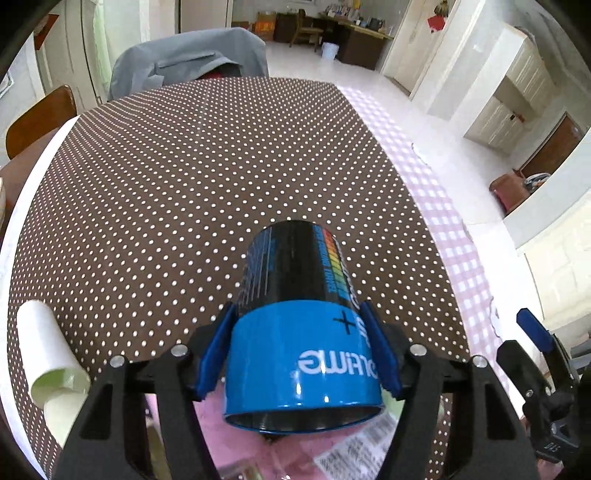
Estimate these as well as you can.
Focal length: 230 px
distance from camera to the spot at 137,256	0.174 metres
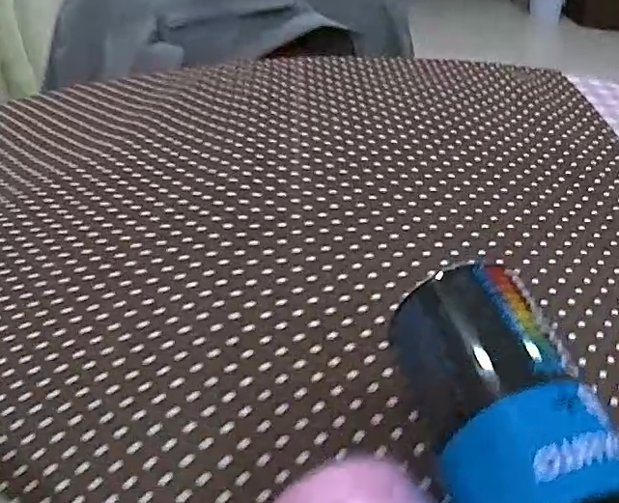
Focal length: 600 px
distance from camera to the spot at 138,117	0.503 metres
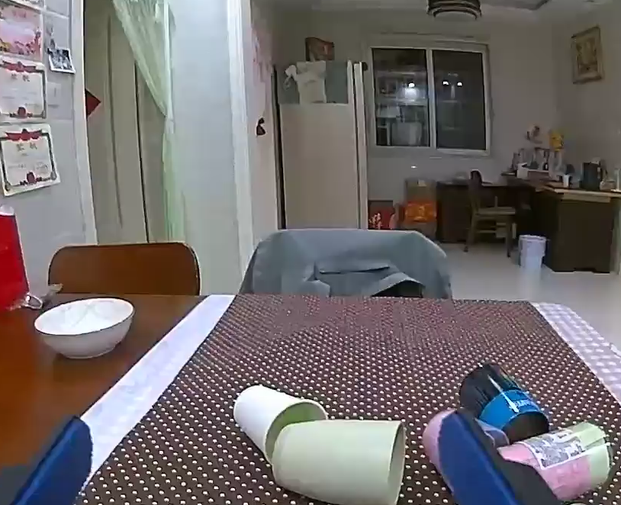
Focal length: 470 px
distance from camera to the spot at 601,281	3.387 metres
